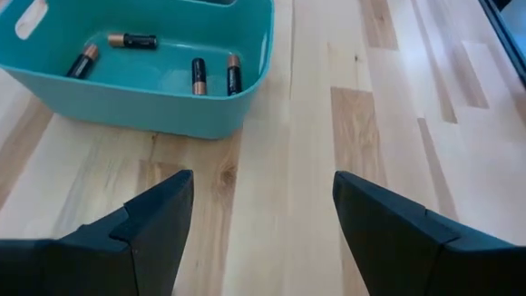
Forward gap along the gripper's pointing direction between gripper tips and the copper-topped battery seen at (x=130, y=41)? Measure in inches. Approx. 8.8 in.
Relative to my fingertips, how far to the side is the copper-topped battery seen at (x=130, y=41)? Measure in inches. Best guess: 4.9 in to the left.
In the wrist cam, what up/down offset separates the end effector's pointing axis from the copper-topped battery seen at (x=130, y=41)? Measure in inches. Should be 1.7 in up.
